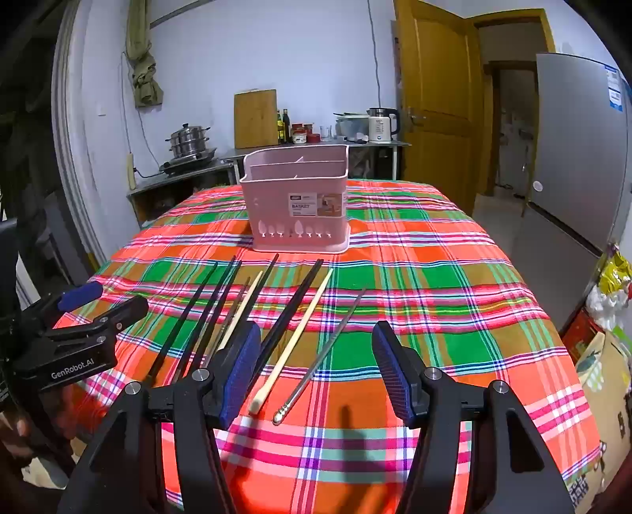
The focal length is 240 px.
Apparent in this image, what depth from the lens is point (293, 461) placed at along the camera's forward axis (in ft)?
0.418

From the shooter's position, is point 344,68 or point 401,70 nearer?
point 401,70

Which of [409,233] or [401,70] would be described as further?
[401,70]

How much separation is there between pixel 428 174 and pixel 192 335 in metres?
1.861

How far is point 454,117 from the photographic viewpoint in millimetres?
1379

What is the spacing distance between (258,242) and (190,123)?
1704 mm

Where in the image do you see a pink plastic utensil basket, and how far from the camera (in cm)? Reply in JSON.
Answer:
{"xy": [296, 202], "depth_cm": 31.3}

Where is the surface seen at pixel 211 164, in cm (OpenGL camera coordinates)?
(-60.9, 59.9, -126.9)

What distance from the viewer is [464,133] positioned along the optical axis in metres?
1.460

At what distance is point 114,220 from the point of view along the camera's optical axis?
3.480ft

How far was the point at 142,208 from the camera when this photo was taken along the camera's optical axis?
1.310 metres

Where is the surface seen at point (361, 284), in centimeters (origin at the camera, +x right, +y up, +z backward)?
(5.6, -2.2, -28.3)

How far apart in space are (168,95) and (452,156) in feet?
7.401

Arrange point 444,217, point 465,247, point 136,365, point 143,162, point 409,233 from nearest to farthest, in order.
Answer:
point 136,365 < point 465,247 < point 409,233 < point 444,217 < point 143,162

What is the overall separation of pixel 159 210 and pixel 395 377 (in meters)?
1.767

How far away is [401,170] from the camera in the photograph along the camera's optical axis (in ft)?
5.149

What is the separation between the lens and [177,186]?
1.389 meters

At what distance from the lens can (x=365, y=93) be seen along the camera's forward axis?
1525mm
